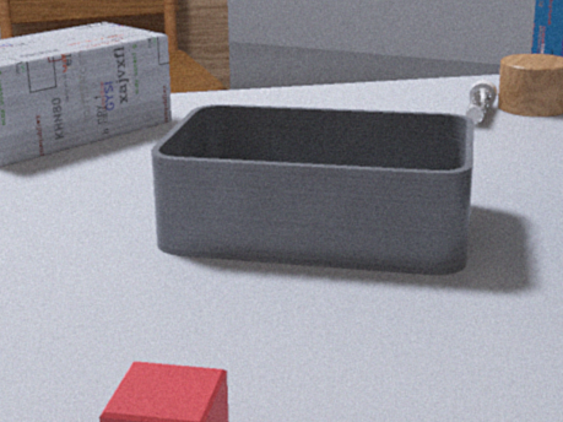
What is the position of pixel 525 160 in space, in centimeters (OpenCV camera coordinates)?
(14.3, -3.0, 55.1)

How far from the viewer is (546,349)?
0.349 meters

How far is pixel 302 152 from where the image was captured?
1.625 feet

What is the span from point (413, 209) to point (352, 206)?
0.026 meters

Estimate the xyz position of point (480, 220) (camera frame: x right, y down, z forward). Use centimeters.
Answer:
(9.9, 0.5, 46.6)

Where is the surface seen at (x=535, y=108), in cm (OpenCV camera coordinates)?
(17.1, -6.9, 63.1)

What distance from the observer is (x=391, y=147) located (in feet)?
1.591

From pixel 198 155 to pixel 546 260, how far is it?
18.5cm

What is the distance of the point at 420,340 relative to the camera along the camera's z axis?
356 mm

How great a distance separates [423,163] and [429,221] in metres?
0.091

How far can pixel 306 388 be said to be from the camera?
0.325m

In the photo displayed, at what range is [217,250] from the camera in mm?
424

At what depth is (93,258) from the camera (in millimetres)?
427

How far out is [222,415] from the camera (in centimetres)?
27.9

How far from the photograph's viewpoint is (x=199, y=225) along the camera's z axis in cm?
42.1
